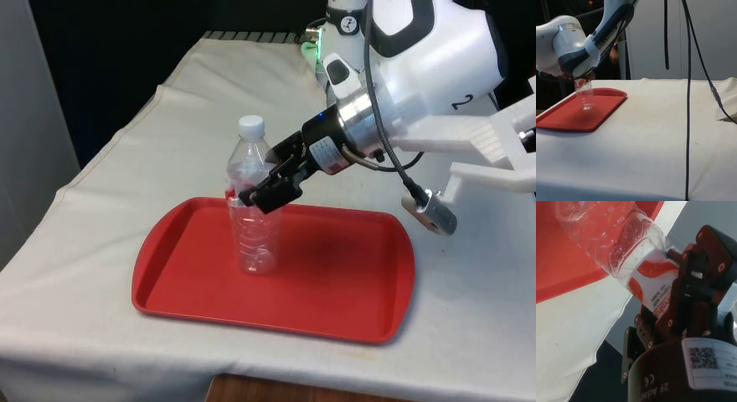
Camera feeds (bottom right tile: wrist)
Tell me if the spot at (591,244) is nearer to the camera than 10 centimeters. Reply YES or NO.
NO.
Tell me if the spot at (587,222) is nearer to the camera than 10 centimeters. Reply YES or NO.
NO.
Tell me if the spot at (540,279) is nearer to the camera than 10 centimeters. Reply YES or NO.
NO.
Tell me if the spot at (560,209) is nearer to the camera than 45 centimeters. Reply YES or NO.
YES.
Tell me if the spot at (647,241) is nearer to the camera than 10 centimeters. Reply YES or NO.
NO.
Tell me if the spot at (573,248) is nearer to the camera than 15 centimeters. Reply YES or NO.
NO.
